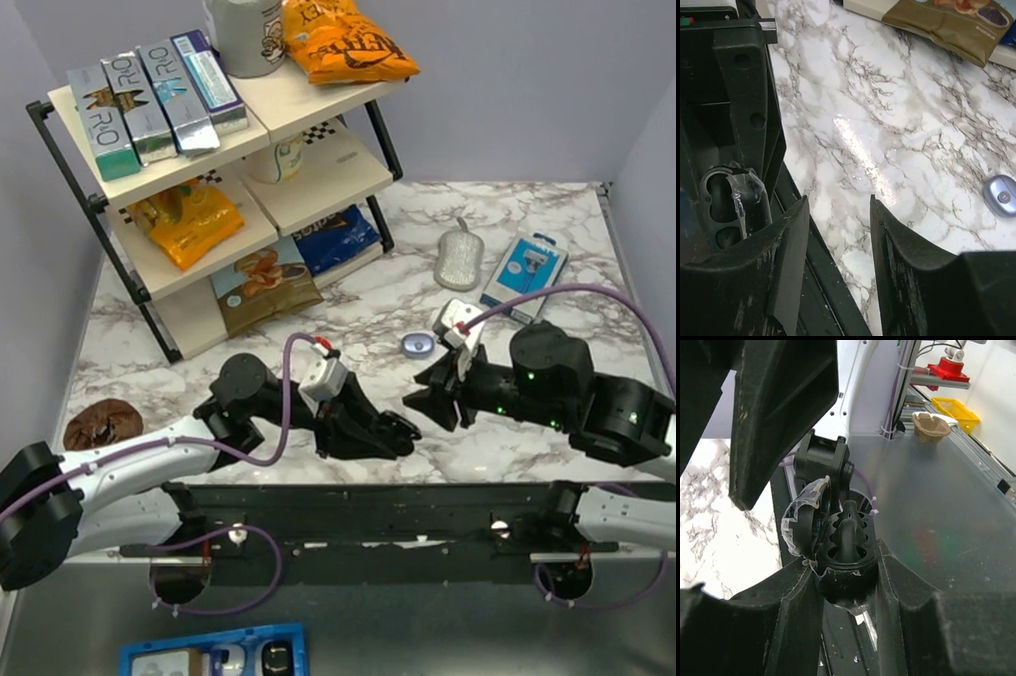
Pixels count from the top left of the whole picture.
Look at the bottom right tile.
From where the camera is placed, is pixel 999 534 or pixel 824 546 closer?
pixel 824 546

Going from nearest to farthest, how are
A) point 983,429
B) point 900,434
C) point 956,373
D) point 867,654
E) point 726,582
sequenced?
point 867,654
point 726,582
point 900,434
point 956,373
point 983,429

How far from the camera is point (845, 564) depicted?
0.098 meters

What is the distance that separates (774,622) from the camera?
0.061 metres

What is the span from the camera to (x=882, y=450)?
706 millimetres

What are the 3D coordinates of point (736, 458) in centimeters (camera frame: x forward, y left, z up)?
(10.8, 4.3, 1.9)

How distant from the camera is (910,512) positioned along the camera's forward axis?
547 millimetres

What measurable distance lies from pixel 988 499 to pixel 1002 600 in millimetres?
676

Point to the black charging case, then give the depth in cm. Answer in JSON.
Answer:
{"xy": [846, 557], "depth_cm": 10.1}

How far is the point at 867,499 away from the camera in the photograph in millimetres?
553

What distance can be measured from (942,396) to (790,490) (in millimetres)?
2758

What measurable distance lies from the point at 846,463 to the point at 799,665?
0.348m

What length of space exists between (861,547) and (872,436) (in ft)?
2.237

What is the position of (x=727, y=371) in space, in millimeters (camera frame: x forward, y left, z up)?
(150, 65, 73)

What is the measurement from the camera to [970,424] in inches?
96.40

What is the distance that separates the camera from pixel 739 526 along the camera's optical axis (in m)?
0.455

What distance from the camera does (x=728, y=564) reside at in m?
0.401

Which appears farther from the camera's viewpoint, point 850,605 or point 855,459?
point 855,459
